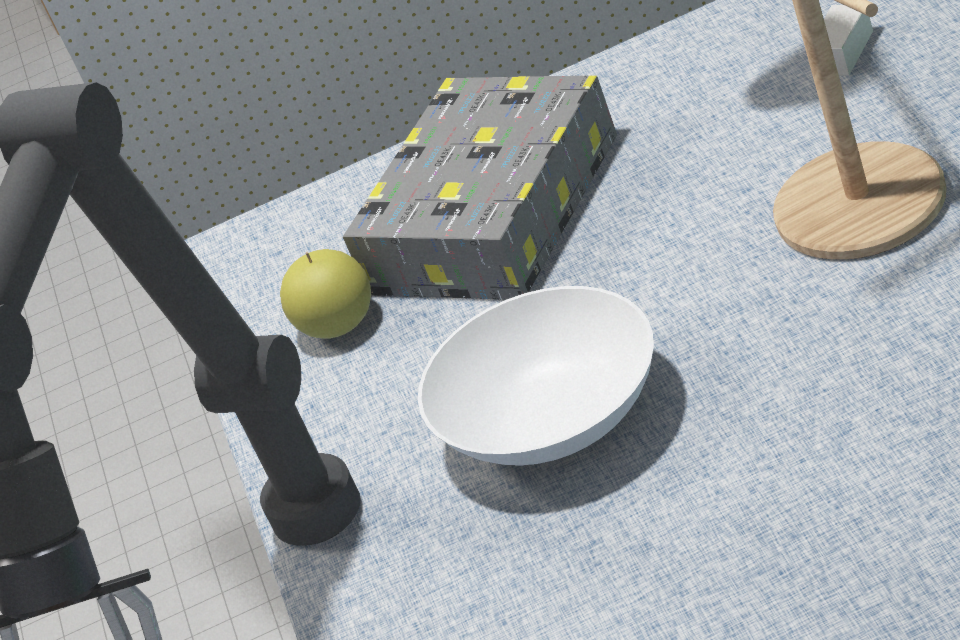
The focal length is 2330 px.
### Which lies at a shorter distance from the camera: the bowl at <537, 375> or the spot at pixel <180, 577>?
The bowl at <537, 375> is closest.

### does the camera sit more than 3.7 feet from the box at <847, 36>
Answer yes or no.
Yes

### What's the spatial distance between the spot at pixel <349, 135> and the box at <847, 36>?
About 2.1 feet.

